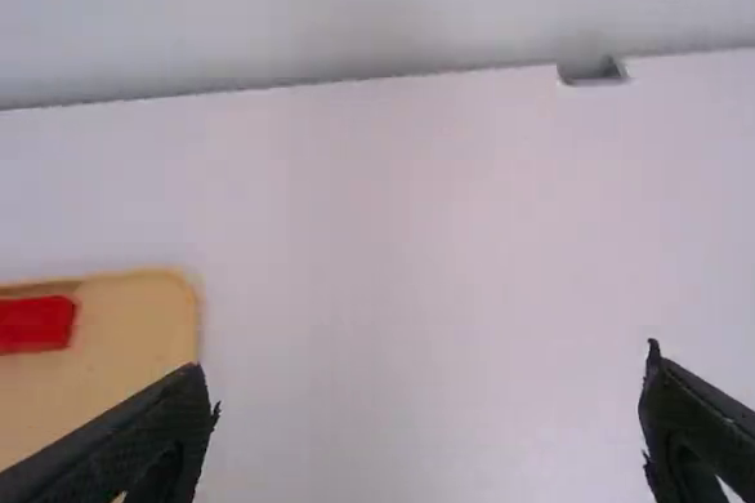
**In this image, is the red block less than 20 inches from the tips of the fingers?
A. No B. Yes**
B. Yes

